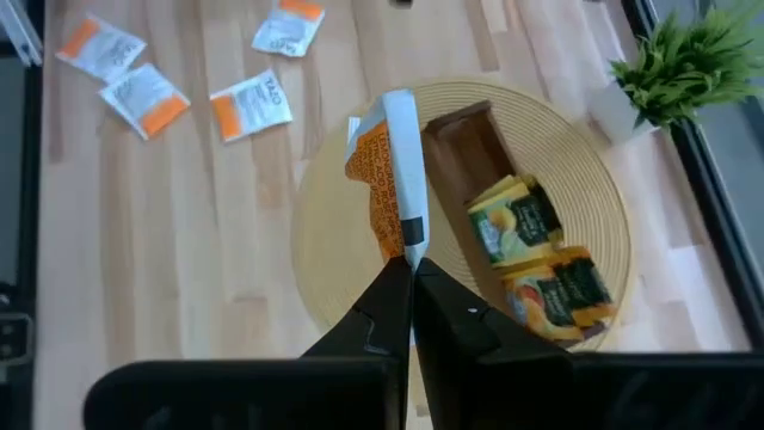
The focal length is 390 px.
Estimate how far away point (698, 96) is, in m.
0.347
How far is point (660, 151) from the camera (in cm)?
45.5
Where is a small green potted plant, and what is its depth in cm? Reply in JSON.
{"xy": [694, 71], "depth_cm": 33.6}
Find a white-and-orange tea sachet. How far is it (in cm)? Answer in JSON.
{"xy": [141, 94], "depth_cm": 44.3}
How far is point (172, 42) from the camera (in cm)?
46.6
